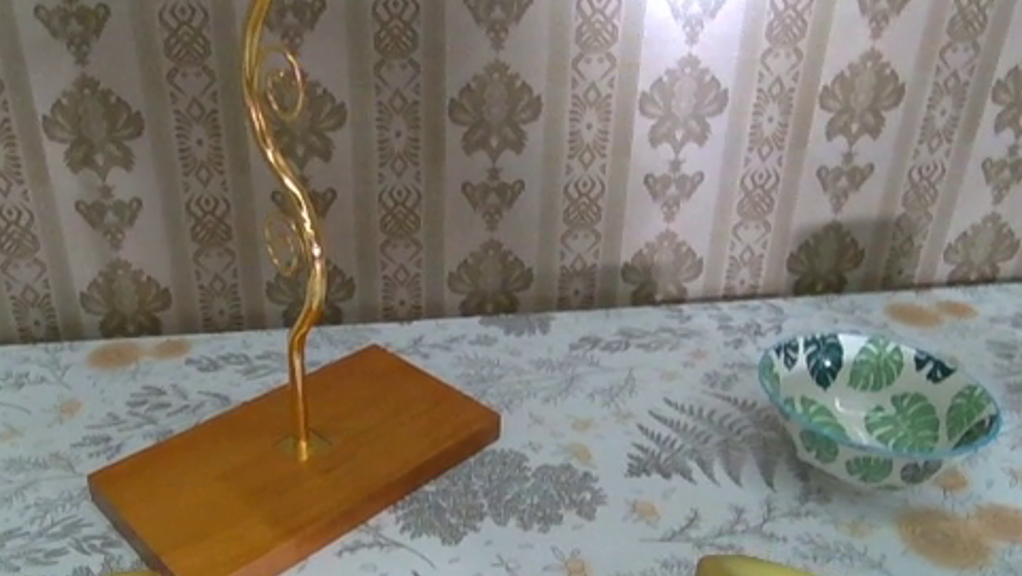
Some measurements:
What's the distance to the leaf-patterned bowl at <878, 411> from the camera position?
Close to 504 millimetres.
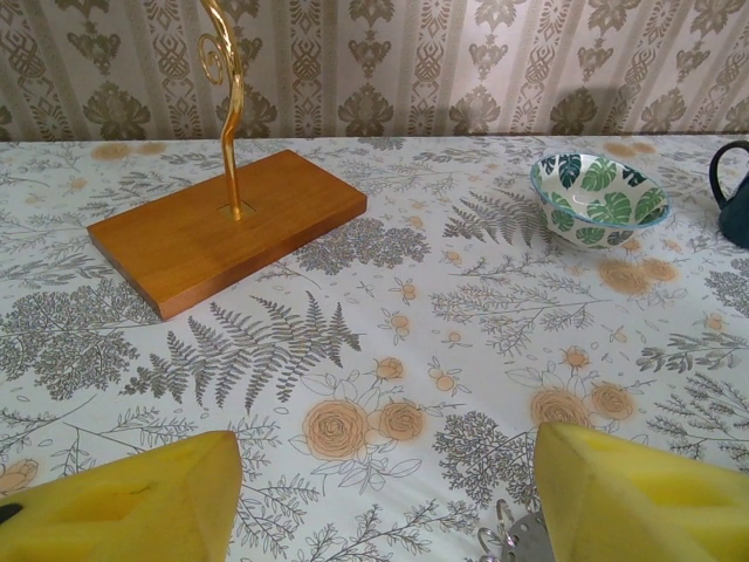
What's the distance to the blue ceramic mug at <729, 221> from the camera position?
Close to 456 millimetres.
